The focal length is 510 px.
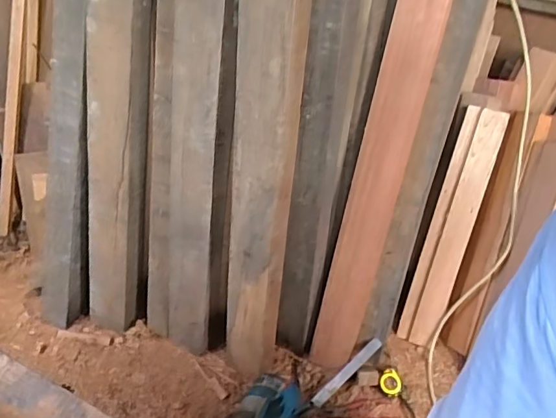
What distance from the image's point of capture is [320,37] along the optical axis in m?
0.94

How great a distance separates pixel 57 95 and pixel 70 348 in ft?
2.24

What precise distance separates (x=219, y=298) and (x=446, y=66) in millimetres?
784

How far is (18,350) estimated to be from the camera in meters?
1.40

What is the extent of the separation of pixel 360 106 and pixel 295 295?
0.49 metres

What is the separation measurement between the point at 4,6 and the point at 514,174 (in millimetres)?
1445

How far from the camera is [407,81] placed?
1176 mm

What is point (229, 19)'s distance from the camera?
37.33 inches

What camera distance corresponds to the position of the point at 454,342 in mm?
1379

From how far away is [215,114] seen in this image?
1.04 metres

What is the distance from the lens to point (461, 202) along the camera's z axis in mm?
1350

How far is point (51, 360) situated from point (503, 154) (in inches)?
51.87

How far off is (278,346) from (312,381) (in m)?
0.13

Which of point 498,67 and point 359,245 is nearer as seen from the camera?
point 359,245

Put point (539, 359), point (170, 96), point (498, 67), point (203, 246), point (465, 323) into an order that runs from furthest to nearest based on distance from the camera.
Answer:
1. point (498, 67)
2. point (465, 323)
3. point (203, 246)
4. point (170, 96)
5. point (539, 359)

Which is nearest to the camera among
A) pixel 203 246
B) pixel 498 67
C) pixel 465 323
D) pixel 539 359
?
pixel 539 359

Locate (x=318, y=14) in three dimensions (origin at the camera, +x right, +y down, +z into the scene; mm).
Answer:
(74, -353, 928)

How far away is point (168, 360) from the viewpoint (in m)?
1.41

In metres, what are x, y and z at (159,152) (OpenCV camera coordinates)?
(-0.269, -0.128, 1.152)

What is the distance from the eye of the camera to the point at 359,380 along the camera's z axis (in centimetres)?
133.9

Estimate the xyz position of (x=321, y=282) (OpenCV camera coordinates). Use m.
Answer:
(0.112, 0.189, 1.321)

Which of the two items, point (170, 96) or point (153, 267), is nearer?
point (170, 96)
